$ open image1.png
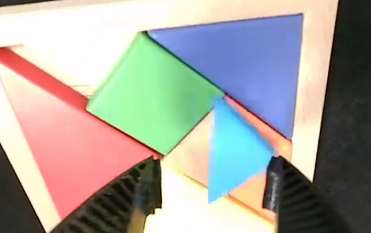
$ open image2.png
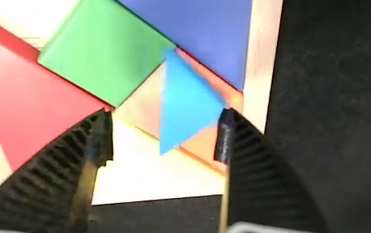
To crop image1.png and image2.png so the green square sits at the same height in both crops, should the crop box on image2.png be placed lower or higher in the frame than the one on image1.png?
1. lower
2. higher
2
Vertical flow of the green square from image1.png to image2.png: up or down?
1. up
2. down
1
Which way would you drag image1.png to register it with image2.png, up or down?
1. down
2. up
2
